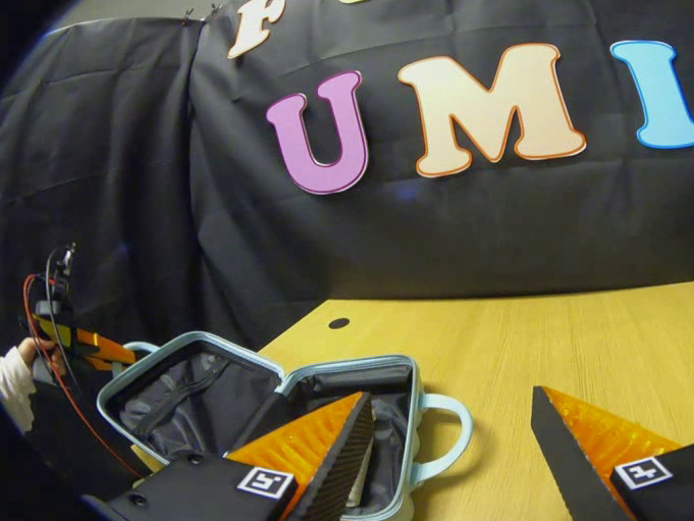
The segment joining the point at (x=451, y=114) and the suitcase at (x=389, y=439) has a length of 706 millimeters.
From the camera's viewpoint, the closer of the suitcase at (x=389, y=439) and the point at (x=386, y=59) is the suitcase at (x=389, y=439).
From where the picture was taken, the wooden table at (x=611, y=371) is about 365 millimeters away.
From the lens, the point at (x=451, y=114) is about 619 millimeters away.
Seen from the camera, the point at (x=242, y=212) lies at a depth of 982 millimeters.
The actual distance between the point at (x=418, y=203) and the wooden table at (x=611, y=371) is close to 565 millimeters.
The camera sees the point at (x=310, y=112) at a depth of 769 millimeters.
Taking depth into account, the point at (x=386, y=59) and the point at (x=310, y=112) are 243 millimeters apart.
